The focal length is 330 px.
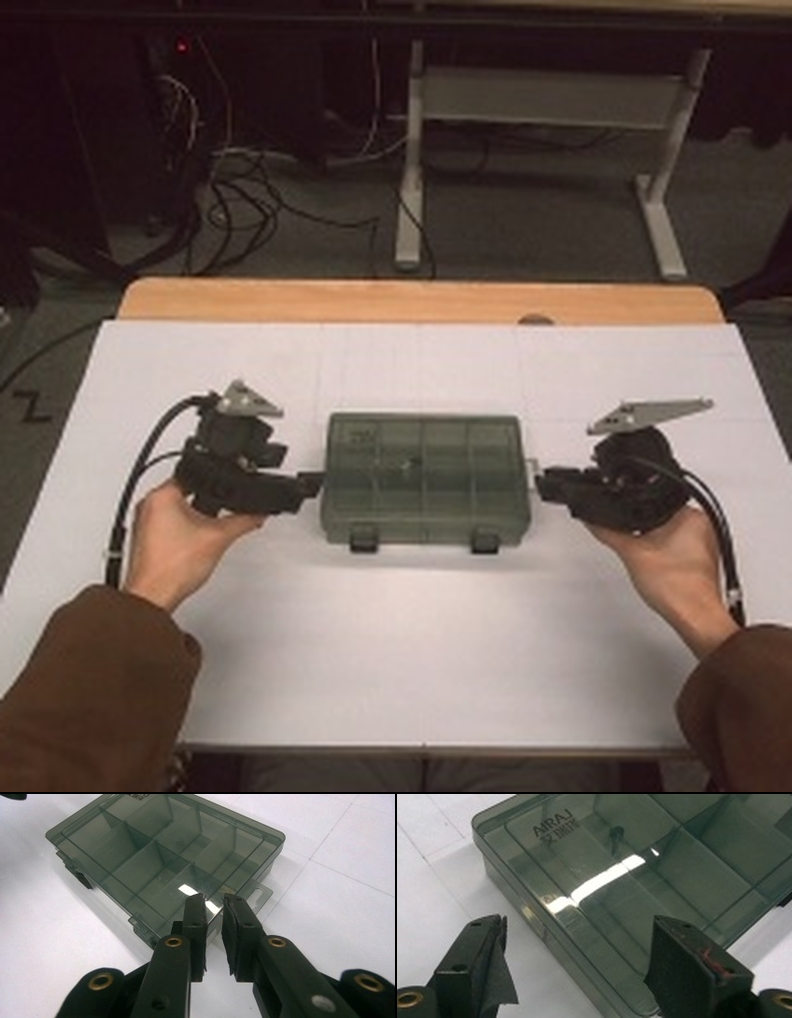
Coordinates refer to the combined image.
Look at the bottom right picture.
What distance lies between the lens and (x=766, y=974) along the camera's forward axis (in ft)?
0.715

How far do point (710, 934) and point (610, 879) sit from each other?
54 millimetres

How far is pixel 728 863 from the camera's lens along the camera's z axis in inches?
7.69

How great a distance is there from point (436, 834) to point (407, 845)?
0.81 inches

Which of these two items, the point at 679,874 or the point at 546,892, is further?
the point at 679,874

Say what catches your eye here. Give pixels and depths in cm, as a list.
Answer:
- box [679,840]: 20.7 cm

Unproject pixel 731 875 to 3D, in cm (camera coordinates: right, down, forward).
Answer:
(7.2, -1.6, 19.3)

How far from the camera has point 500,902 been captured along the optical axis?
0.667 feet

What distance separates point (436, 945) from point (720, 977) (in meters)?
0.159

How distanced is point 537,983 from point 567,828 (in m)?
0.087

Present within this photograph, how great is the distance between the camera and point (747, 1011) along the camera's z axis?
0.250 ft

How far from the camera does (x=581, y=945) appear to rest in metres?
0.150

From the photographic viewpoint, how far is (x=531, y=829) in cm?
17.8

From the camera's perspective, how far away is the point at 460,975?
68mm

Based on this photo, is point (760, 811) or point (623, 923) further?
point (760, 811)

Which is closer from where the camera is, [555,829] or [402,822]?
[555,829]

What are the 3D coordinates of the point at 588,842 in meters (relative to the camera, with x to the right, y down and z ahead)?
(-0.004, -0.034, 0.184)

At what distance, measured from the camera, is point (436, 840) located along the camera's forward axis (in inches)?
8.49
